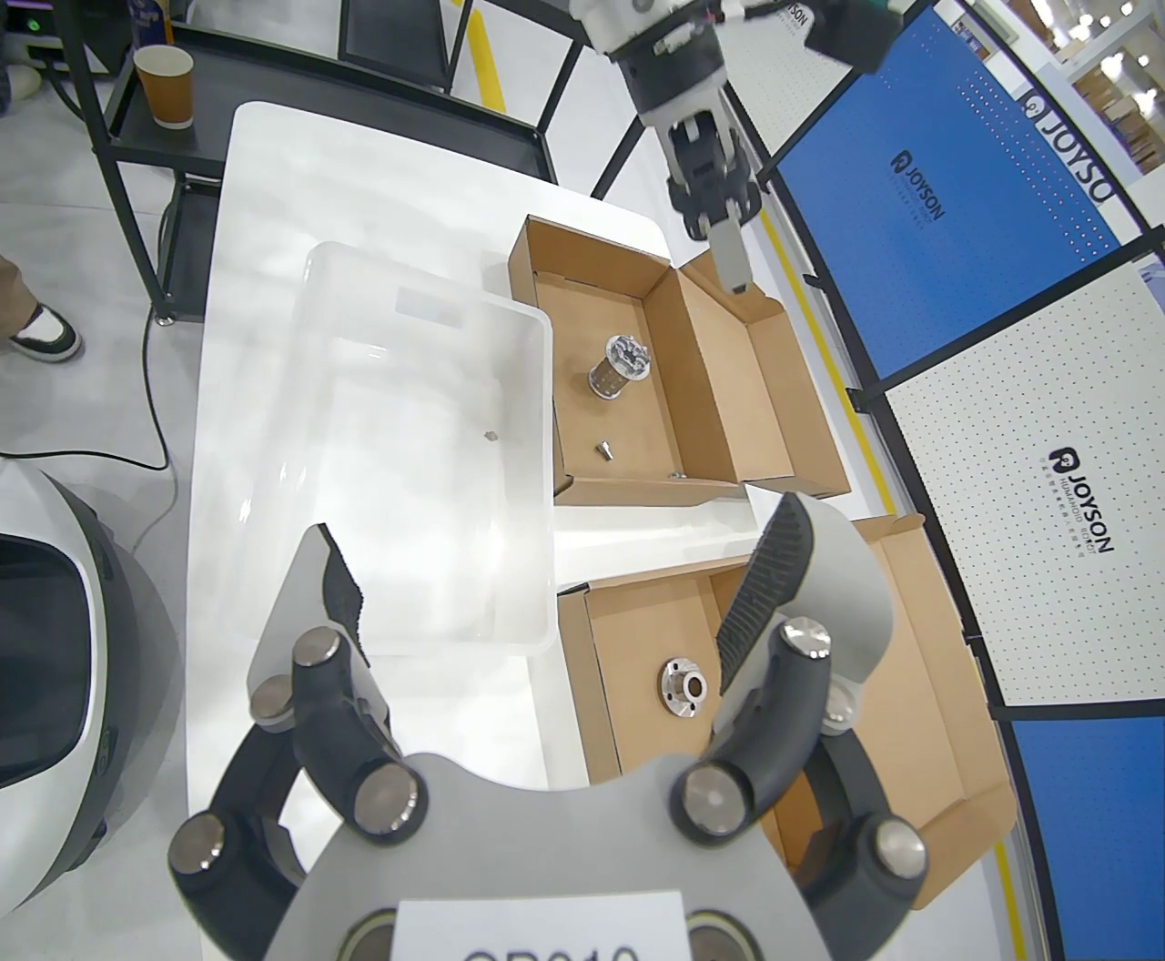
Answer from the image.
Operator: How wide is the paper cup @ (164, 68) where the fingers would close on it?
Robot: Just about 66 mm.
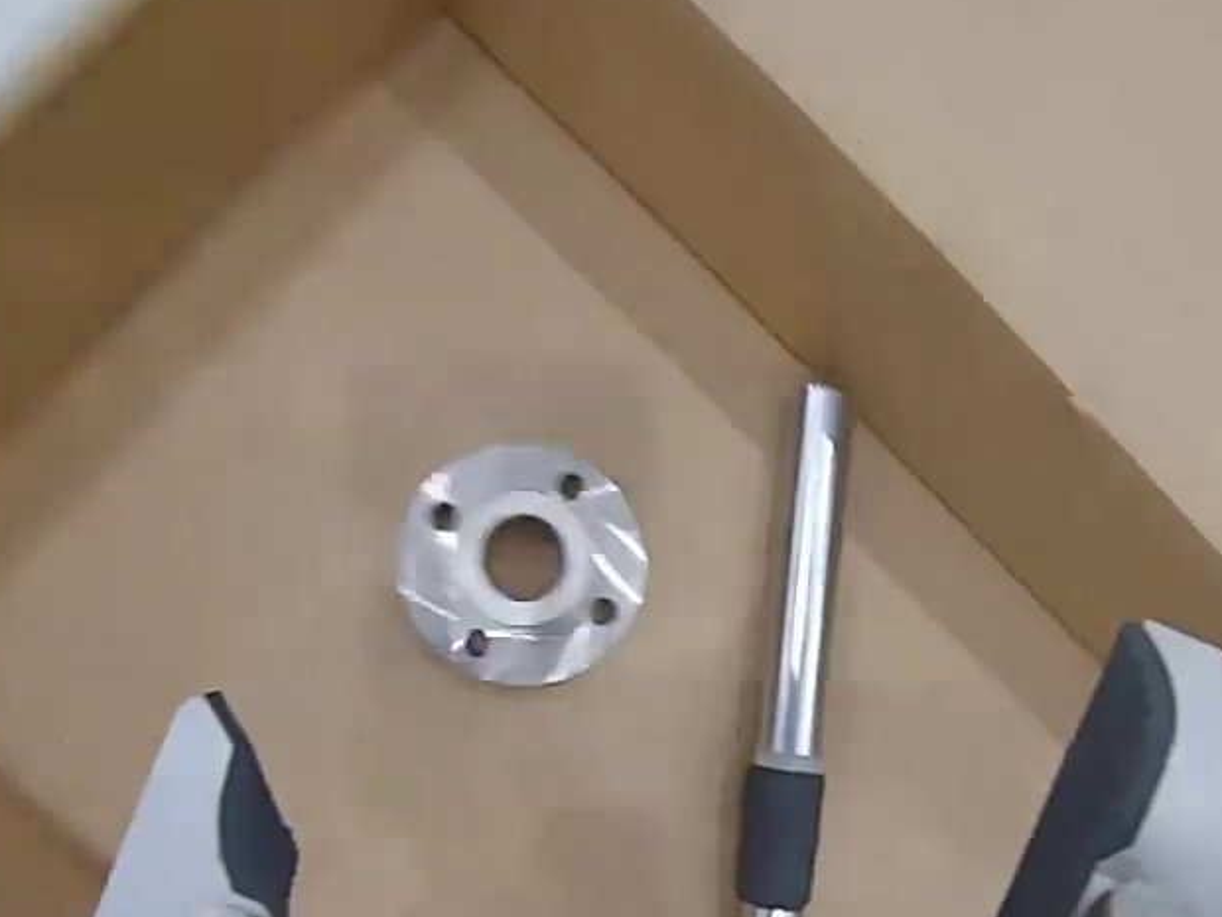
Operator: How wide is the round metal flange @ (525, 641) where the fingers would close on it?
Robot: Just about 57 mm.
